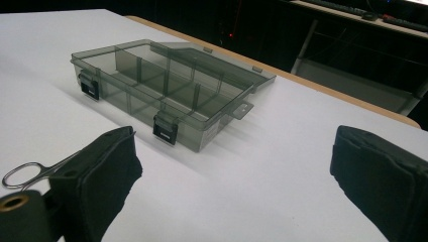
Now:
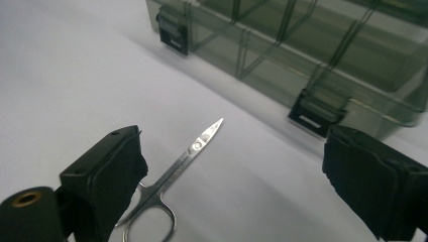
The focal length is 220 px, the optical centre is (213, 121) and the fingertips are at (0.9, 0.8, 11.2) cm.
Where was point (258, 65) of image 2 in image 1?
[146, 107]
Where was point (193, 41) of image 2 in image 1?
[103, 92]
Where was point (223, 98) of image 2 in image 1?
[117, 124]
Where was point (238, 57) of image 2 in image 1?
[127, 100]
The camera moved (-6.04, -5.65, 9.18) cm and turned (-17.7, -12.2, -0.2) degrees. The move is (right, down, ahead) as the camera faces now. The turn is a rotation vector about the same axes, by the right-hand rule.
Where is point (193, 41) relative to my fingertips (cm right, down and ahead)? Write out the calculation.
Match in image 1: (103, 92)
Lens distortion: small
With the camera's turn undone = (103, 92) rotated by (17.7, 12.2, 0.2) degrees = (150, 23)
Parallax in x = 150 − 193 = -43 px
Pixels from centre = 150 − 213 = -63 px
Depth = (focal length × move right − pixels from centre × move ahead) ÷ parallax = (220 × (-6.04) − (-63) × 9.18) ÷ (-43) = (-1328.8 − (-578.34)) ÷ (-43) = -750.46 ÷ (-43) = 17.5 cm
Right of the camera = (x − centre x) × depth ÷ focal length = (193 − 213) × 17.5 ÷ 220 = -1.6 cm
Down from the camera = (y − centre y) × depth ÷ focal length = (41 − 121) × 17.5 ÷ 220 = -6.4 cm
Offset = (right, down, depth) − fingertips = (-1.6, -6.4, 17.5) − (0.9, 0.8, 11.2) = (-2.5, -7.2, 6.3) cm
Between the fingers? no
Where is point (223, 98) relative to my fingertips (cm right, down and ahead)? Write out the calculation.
Match in image 1: (117, 124)
Lens distortion: small
With the camera's turn undone = (117, 124) rotated by (17.7, 12.2, 0.2) degrees = (166, 56)
Parallax in x = 166 − 223 = -57 px
Pixels from centre = 166 − 213 = -47 px
Depth = (focal length × move right − pixels from centre × move ahead) ÷ parallax = (220 × (-6.04) − (-47) × 9.18) ÷ (-57) = (-1328.8 − (-431.46)) ÷ (-57) = -897.34 ÷ (-57) = 15.7 cm
Right of the camera = (x − centre x) × depth ÷ focal length = (223 − 213) × 15.7 ÷ 220 = 0.7 cm
Down from the camera = (y − centre y) × depth ÷ focal length = (98 − 121) × 15.7 ÷ 220 = -1.6 cm
Offset = (right, down, depth) − fingertips = (0.7, -1.6, 15.7) − (0.9, 0.8, 11.2) = (-0.2, -2.4, 4.5) cm
Between the fingers? no
